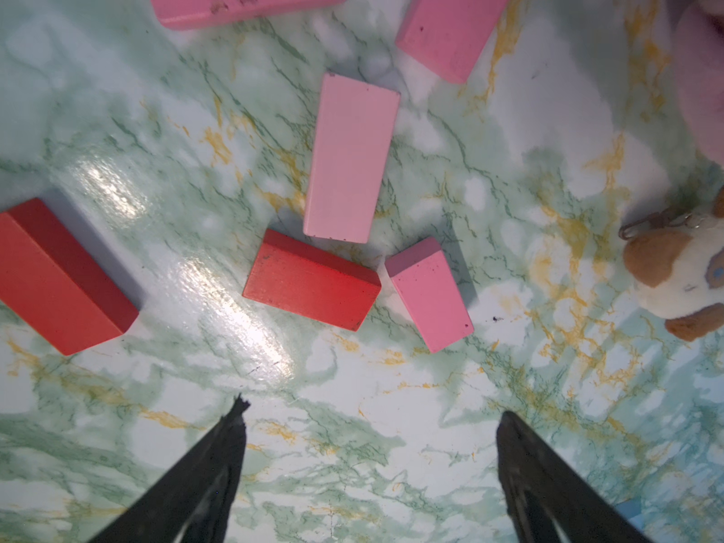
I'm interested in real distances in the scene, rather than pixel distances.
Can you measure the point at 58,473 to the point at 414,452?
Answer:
0.240 m
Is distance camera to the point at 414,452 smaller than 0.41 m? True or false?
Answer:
True
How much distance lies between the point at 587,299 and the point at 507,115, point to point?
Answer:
0.137 m
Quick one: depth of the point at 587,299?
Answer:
0.202 m
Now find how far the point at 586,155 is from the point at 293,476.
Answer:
0.282 m
